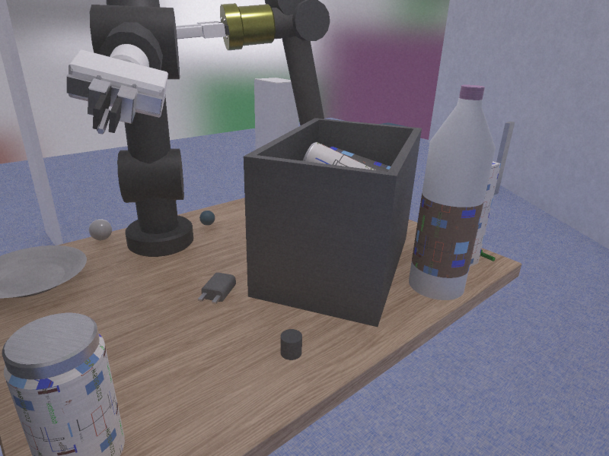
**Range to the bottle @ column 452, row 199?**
Depth: 0.592 m.

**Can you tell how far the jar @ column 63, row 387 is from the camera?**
Maybe 0.329 m.

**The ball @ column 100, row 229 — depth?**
Approximately 0.787 m.

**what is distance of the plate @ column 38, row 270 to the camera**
I'd say 0.698 m.

